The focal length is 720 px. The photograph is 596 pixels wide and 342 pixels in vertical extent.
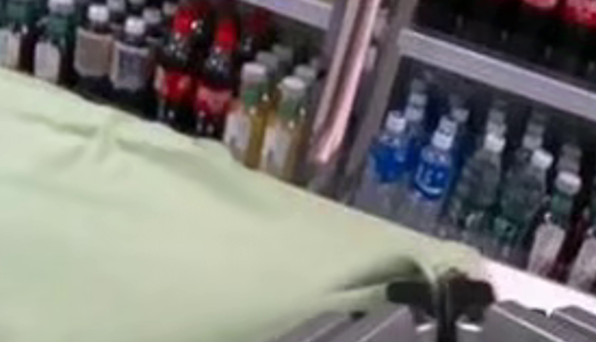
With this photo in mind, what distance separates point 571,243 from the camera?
3.834 ft

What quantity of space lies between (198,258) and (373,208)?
87.3cm

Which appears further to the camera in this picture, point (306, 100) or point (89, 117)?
point (306, 100)

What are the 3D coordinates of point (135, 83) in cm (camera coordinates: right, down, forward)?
(-27.3, -15.4, 130.4)

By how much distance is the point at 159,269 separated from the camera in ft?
1.23

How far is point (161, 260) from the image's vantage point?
379 mm

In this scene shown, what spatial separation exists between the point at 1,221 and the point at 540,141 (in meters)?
0.98

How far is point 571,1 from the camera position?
3.362ft

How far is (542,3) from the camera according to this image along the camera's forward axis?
1042 mm

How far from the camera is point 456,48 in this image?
3.545ft

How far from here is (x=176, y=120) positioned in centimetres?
130.8

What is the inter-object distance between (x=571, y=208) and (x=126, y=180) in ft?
2.89

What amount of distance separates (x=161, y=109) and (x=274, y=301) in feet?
3.21

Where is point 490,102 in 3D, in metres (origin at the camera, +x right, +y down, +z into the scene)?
(0.361, -0.127, 1.302)

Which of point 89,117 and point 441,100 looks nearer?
point 89,117

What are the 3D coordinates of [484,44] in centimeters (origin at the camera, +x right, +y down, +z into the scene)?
(29.6, -20.1, 110.3)

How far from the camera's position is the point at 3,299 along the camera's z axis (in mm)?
335

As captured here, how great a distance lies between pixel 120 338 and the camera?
12.91 inches

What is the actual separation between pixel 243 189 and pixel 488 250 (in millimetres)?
839

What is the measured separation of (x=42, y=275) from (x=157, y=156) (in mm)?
123
